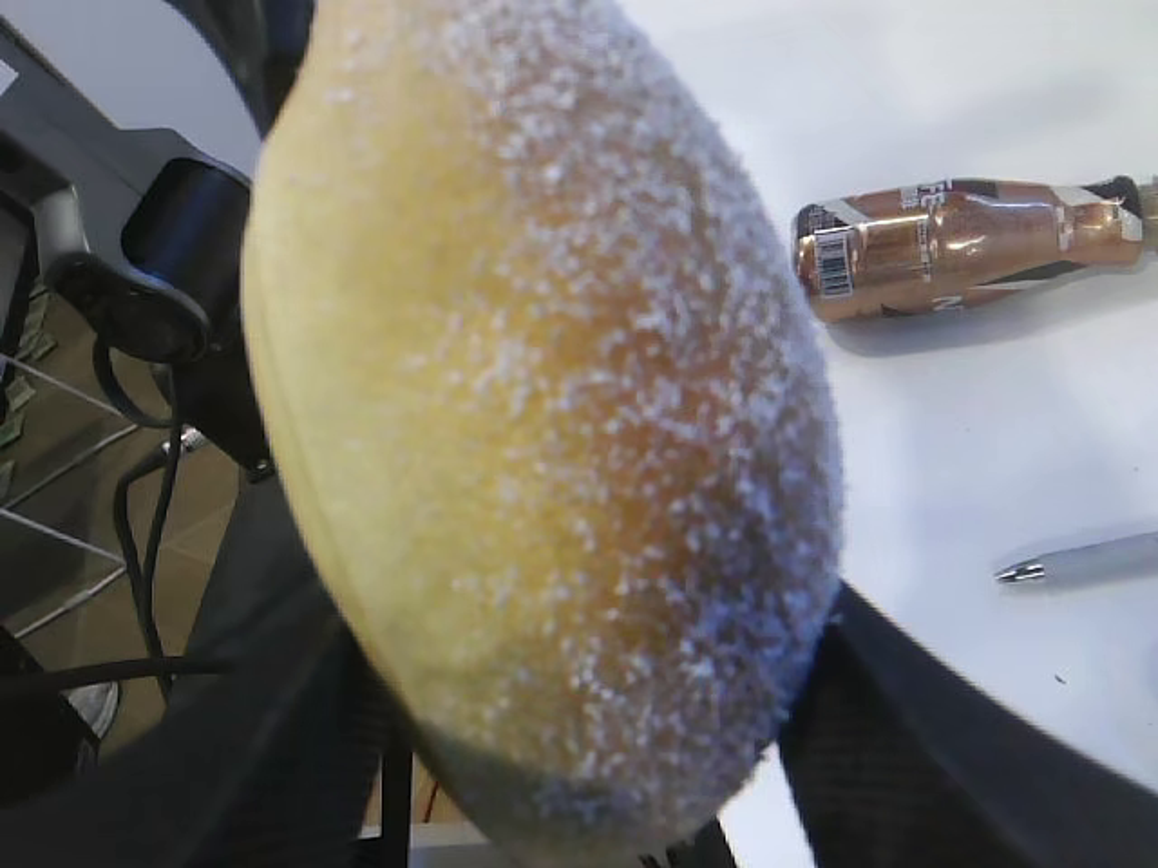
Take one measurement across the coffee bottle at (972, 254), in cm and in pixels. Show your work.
Real size ≈ 5.4 cm
Endpoints: (960, 178), (980, 301)
Size in pixels = √((980 − 960)² + (301 − 178)²) = 125 px
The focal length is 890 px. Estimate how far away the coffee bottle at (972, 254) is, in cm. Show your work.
Distance = focal length × real size ÷ size in pixels = 890 × 5.4 ÷ 125 = 38.4 cm
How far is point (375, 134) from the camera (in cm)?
7.6
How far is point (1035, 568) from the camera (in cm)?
32.6
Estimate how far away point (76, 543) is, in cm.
201.6
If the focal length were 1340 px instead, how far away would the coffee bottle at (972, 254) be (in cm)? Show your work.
Distance = focal length × real size ÷ size in pixels = 1340 × 5.4 ÷ 125 = 57.9 cm
